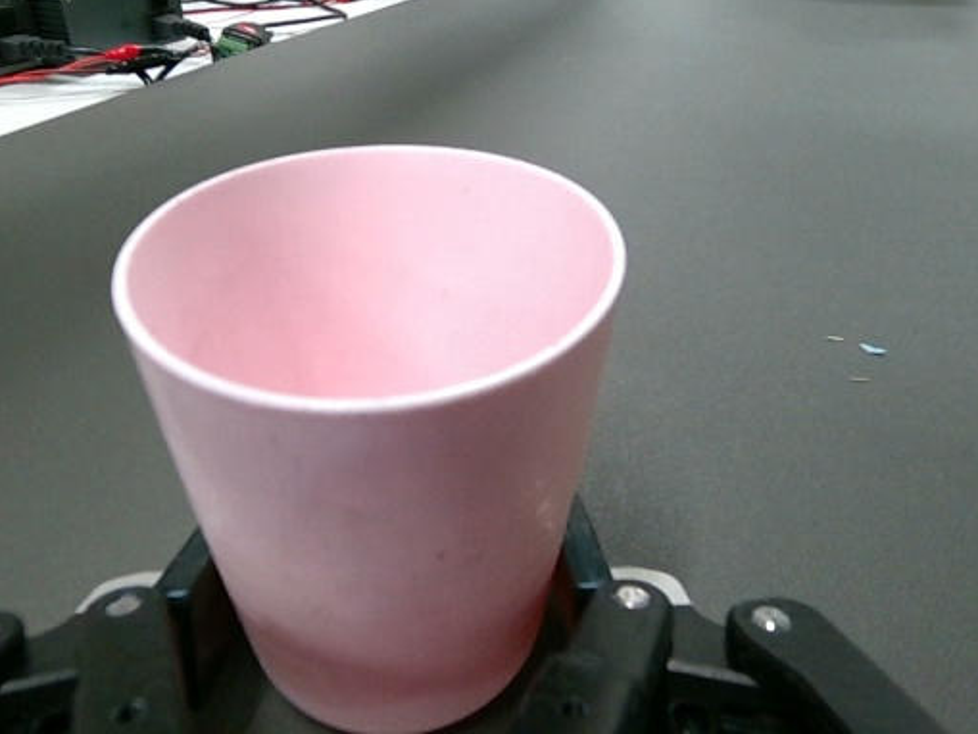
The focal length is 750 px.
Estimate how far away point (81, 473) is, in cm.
18.0
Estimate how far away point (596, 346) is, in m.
0.10
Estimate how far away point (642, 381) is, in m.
0.21
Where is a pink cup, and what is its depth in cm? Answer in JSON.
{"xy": [369, 329], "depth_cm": 15.0}
